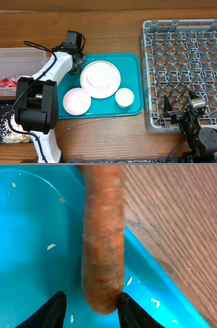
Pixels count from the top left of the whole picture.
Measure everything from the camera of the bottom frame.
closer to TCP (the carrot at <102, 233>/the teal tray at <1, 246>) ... The carrot.
